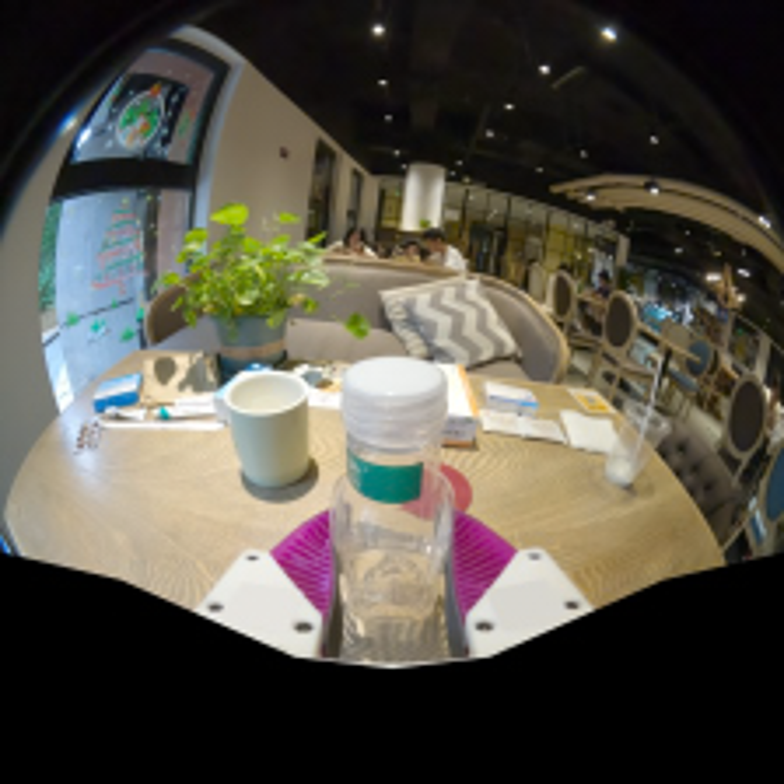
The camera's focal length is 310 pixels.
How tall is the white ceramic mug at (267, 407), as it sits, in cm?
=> ~9.6 cm
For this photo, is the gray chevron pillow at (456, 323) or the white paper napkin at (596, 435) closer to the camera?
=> the white paper napkin
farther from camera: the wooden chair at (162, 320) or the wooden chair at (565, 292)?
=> the wooden chair at (565, 292)
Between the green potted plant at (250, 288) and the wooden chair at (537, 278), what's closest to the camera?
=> the green potted plant
